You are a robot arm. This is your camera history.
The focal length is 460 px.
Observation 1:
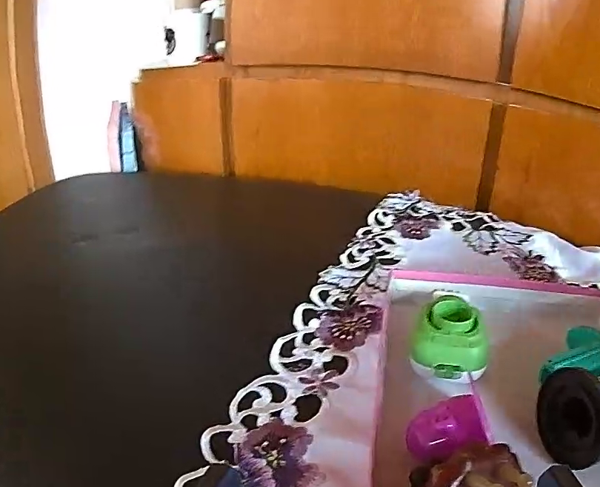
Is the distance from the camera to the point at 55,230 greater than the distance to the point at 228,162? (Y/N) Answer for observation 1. N
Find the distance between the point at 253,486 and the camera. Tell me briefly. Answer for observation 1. About 21.6 centimetres.
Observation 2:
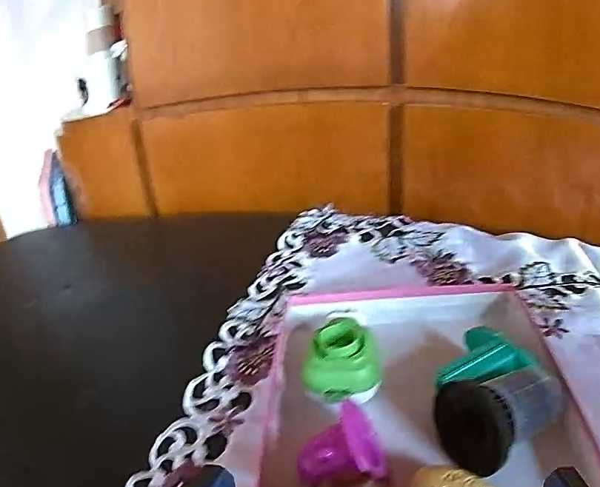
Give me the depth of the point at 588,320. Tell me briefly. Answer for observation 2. 33.6 centimetres, roughly.
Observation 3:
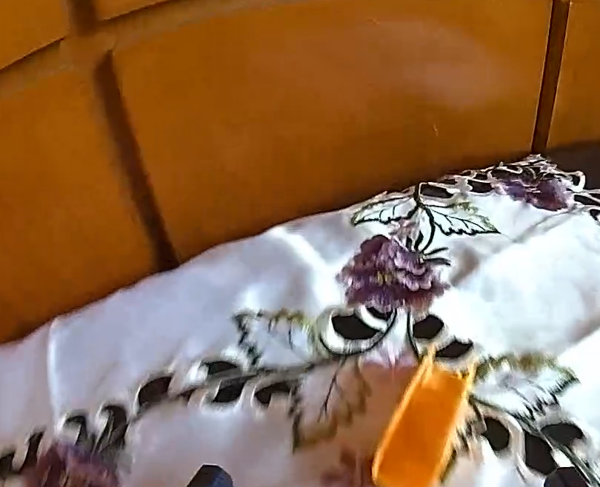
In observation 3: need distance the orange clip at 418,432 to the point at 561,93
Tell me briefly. About 39.8 centimetres.
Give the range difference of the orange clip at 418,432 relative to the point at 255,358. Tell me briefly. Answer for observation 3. My estimate is -5.7 centimetres.
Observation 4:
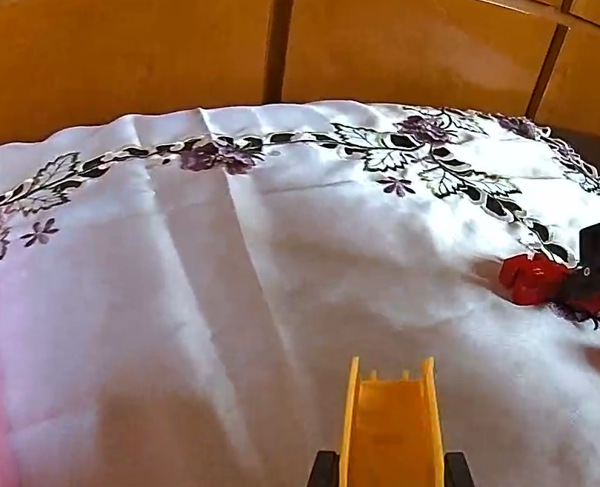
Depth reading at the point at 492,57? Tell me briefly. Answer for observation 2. Looks like 46.4 centimetres.
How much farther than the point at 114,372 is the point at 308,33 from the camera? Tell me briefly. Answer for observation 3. 6.5 centimetres behind.
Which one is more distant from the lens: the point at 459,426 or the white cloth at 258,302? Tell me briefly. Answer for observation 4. The white cloth at 258,302, by depth.
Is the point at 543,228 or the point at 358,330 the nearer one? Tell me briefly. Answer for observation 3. Looks like the point at 358,330.
